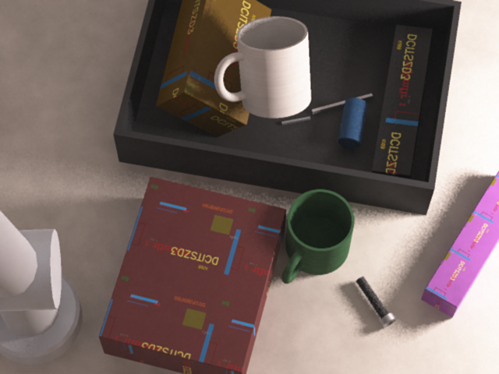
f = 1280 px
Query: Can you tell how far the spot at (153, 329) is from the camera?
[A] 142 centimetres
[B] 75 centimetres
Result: [A]
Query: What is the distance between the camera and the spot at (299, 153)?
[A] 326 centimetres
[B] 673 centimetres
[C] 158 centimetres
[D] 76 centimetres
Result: [C]
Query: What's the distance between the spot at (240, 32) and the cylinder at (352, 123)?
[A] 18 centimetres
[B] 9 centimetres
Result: [A]
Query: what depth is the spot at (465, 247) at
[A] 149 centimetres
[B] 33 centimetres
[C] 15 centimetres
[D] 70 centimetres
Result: [A]
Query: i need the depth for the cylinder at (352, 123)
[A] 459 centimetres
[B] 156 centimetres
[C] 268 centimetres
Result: [B]
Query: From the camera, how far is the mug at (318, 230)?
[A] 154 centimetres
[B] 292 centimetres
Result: [A]
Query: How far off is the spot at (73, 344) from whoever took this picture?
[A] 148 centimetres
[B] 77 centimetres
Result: [A]
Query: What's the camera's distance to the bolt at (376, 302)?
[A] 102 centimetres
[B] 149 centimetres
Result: [B]
